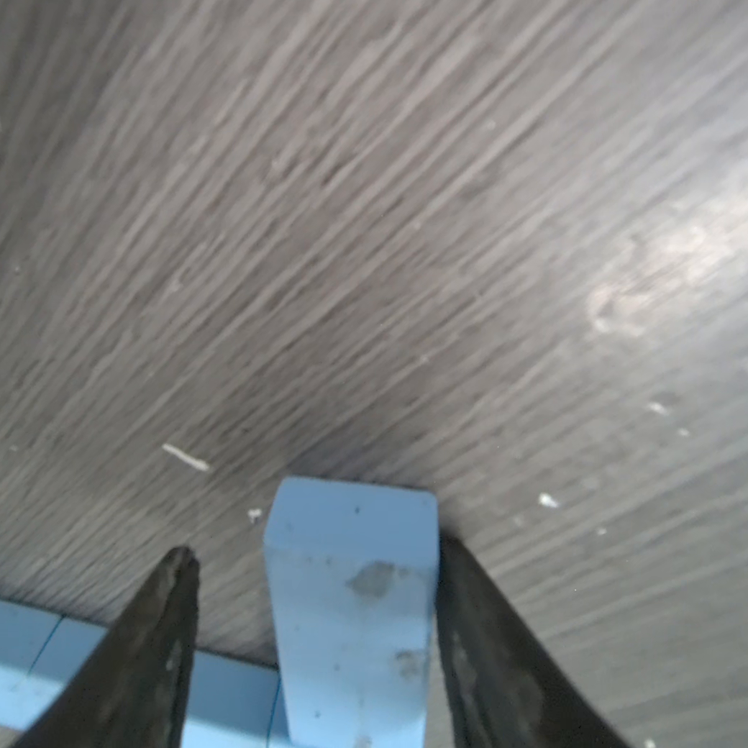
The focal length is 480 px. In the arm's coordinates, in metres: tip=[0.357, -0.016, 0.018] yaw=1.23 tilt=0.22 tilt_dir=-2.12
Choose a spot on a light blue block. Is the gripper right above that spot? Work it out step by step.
Light blue block: pixel (352, 607)
Going straight down, the gripper lands at: (307, 577)
Error right in the image: about 0.010 m
Error up in the image: about 0.009 m, ignoring height (the point only appears below the landing spot because of the viewpoint)
Image right, in the arm's axes = (cos(yaw), sin(yaw)) = (cos(1.23), sin(1.23)) = (0.334, 0.942)
Image up, in the arm's axes = (-sin(yaw), cos(yaw)) = (-0.942, 0.334)
Move = error right * image right + error up * image up = 0.010 * (0.334, 0.942) + 0.009 * (-0.942, 0.334) = (-0.005, 0.012) m
Target = tip + move = (0.357, -0.016) + (-0.005, 0.012) = (0.352, -0.004) m
Distance to move = sqrt((-0.005)^2 + 0.012^2) = 0.013 m
Lined up (within 0.02 m)? 0.013 < 0.02, so yes
